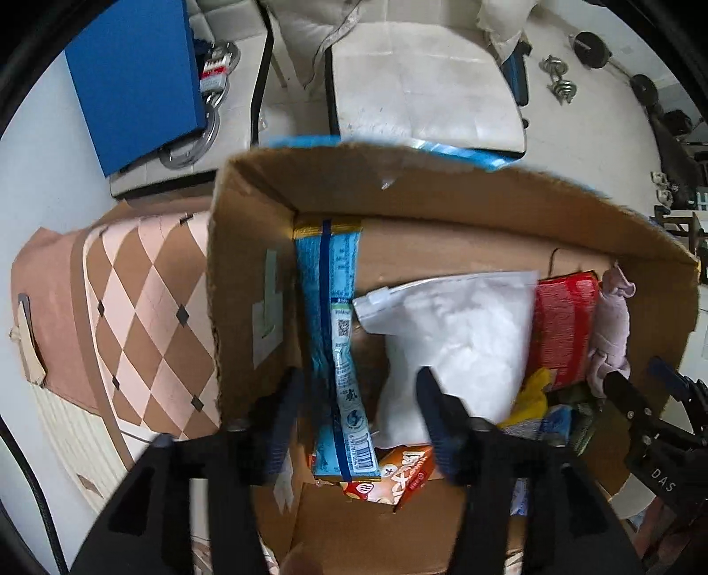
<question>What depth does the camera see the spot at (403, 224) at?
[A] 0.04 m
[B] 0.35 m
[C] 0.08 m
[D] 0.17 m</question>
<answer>[D]</answer>
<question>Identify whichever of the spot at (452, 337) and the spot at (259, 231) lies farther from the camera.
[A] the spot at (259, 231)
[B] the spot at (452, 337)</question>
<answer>[B]</answer>
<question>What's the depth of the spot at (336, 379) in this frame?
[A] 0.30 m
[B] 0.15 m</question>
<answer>[B]</answer>
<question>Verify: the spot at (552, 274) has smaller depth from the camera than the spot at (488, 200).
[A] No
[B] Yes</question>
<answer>[A]</answer>
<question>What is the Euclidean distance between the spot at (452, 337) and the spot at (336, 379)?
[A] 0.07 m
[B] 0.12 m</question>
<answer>[A]</answer>
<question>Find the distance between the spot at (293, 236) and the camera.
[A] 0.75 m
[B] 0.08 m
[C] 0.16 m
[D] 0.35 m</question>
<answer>[C]</answer>
